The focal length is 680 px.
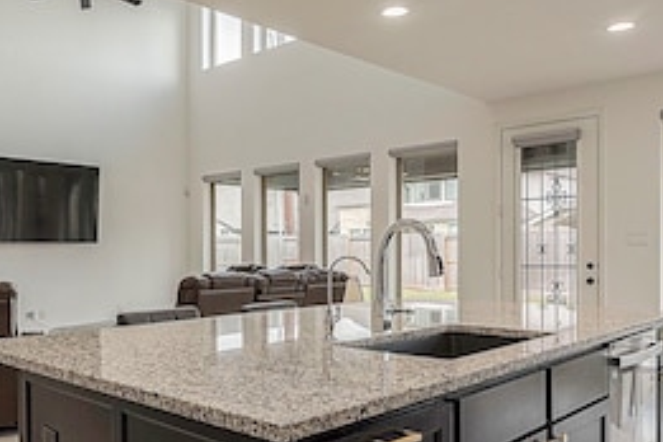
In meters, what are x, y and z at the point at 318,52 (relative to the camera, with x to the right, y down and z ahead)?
(-0.20, -2.06, 8.19)

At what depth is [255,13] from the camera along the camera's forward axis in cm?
394

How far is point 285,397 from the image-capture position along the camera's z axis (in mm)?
1403

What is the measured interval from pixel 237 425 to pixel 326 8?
123 inches

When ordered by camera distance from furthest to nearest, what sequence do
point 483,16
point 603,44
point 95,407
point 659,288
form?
point 659,288, point 603,44, point 483,16, point 95,407

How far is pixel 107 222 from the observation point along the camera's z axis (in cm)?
872

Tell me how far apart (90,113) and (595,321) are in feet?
24.0

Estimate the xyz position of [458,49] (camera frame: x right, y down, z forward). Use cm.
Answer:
(85, -121, 486)

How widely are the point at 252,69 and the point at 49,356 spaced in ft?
24.9

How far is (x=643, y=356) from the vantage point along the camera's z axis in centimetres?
282

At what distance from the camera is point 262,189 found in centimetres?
900

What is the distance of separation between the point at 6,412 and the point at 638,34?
185 inches

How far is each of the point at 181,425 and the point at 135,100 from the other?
27.2 ft

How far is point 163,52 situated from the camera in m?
9.48

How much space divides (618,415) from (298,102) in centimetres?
637

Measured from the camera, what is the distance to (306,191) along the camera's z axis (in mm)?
8373

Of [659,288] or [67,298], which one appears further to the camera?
[67,298]

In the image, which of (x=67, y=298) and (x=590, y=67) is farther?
(x=67, y=298)

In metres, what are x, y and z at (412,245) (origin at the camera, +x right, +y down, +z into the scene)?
(0.82, 0.25, 7.60)

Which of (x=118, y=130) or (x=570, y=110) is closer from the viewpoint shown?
(x=570, y=110)

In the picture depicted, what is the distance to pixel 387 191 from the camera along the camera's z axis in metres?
7.62

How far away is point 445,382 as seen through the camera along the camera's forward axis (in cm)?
162

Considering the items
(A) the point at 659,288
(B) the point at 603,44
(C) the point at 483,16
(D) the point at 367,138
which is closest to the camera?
(C) the point at 483,16
